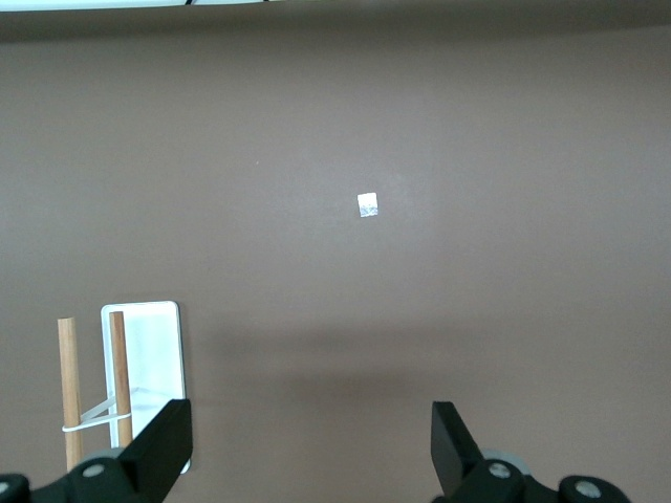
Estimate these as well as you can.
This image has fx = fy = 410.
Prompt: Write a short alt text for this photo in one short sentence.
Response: A robot gripper's black fingers over a plain brown surface with a white rectangular object, two wooden sticks and a small white scrap.

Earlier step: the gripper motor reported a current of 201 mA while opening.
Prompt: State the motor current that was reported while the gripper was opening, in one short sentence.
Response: The gripper motor reported a current of 201 mA.

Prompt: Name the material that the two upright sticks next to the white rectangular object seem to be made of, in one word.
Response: Wood

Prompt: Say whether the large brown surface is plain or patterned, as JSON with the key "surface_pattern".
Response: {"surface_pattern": "plain"}

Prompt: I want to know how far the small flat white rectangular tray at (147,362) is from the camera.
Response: Approx. 56.2 cm

